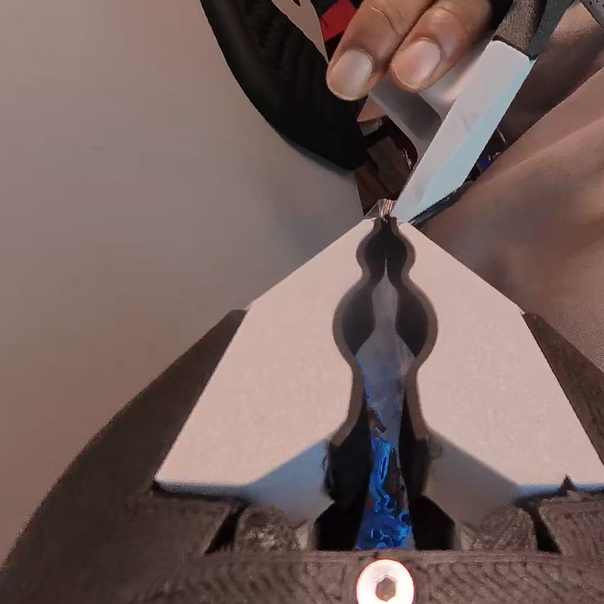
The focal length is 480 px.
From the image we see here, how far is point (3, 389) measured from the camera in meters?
0.115

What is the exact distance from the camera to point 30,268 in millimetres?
131

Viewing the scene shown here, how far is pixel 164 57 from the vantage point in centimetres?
22.8

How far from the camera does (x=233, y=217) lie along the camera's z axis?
0.717ft

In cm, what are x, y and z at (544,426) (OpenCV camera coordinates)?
(3.7, 1.9, 6.9)

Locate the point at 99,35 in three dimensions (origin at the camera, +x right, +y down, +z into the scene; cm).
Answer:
(-7.5, -10.5, 19.4)

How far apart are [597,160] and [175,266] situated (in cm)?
28.1

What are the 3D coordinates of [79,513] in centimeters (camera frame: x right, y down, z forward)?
(-2.7, 2.6, 6.9)

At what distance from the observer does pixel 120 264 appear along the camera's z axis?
0.155 meters

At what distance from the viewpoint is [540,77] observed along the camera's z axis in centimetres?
35.0

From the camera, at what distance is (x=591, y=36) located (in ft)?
1.032

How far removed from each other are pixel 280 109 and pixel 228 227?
0.121m

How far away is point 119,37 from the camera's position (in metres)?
0.205

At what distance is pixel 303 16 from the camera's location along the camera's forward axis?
1.703ft
